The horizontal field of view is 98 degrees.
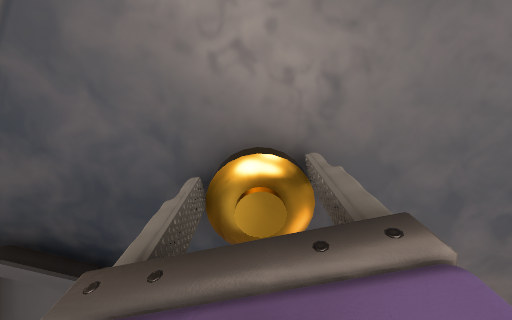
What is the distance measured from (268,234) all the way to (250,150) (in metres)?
0.07

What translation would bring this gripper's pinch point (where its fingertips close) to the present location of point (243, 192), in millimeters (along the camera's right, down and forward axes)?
(-9, 10, -12)

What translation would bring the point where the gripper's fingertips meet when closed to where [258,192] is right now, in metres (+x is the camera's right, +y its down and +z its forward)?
(0.003, 0.008, -0.020)

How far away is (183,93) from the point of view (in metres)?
0.19

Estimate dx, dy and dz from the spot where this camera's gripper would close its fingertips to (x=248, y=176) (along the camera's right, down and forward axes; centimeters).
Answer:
(-0.5, -0.3, -1.6)

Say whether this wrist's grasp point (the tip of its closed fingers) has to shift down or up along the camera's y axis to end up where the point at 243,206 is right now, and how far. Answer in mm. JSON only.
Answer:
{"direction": "down", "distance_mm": 19}

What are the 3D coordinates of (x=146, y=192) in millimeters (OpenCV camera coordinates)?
(-104, 31, 213)

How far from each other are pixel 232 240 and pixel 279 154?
83 millimetres

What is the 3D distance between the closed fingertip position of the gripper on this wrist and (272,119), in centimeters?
5.3

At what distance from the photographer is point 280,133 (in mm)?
196

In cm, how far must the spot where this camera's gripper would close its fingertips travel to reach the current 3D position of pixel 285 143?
4.3

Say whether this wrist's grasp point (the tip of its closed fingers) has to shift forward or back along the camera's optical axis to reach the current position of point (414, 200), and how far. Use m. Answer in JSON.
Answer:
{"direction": "forward", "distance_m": 0.032}

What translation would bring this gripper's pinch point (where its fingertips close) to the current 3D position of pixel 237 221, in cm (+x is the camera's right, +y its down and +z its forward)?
(-1.3, 3.2, -1.3)

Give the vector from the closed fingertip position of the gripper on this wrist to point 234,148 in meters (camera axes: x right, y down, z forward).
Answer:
(-0.018, -0.026, 0.015)

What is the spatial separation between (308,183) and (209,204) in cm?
8.1

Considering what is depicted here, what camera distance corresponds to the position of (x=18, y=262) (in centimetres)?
21.2

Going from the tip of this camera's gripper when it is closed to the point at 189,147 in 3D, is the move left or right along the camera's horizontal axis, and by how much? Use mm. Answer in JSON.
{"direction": "left", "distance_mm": 58}

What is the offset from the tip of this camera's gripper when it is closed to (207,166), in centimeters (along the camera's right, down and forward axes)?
(-4.3, -1.0, 2.0)

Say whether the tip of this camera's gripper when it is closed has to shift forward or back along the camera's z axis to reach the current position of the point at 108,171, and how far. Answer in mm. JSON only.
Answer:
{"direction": "forward", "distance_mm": 21}

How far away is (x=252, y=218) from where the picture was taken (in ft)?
0.56
